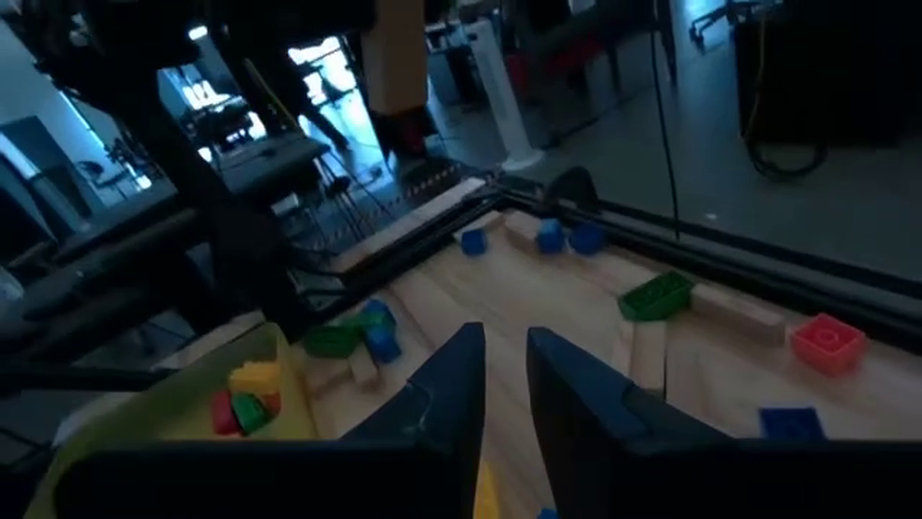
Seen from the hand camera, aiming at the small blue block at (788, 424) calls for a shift down.
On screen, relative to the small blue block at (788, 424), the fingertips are higher.
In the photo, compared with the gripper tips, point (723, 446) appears lower.
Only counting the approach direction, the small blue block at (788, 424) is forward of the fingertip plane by 14.3 centimetres.
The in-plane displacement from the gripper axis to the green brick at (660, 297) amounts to 16.8 centimetres right and 12.6 centimetres down.
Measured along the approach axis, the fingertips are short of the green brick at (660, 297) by 29.4 centimetres.
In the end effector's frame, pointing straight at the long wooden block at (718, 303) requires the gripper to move down.
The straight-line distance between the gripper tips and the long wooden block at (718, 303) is 35.0 centimetres.
